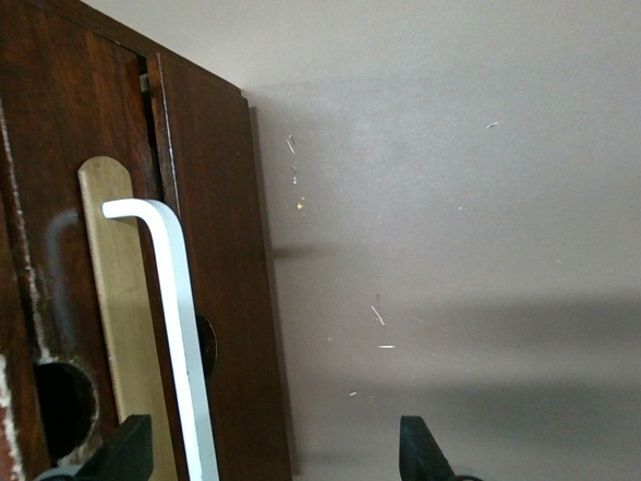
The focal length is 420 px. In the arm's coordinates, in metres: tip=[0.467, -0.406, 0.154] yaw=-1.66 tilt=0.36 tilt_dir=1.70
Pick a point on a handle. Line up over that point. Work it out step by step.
Handle: pixel (162, 224)
Spot straight below the gripper: (364, 315)
Gap right in the image ~ -0.054 m
Gap up in the image ~ 0.078 m
Image right, in the arm's axes = (cos(yaw), sin(yaw)) = (cos(-1.66), sin(-1.66)) = (-0.089, -0.996)
Image up, in the arm's axes = (-sin(yaw), cos(yaw)) = (0.996, -0.089)
Move = gap right * image right + gap up * image up = -0.054 * (-0.089, -0.996) + 0.078 * (0.996, -0.089) = (0.082, 0.047) m
Target = tip + move = (0.467, -0.406) + (0.082, 0.047) = (0.549, -0.359) m
Distance to move = sqrt(0.082**2 + 0.047**2) = 0.095 m
Lined up before moving (within 0.02 m)? 0.095 >= 0.02, so no
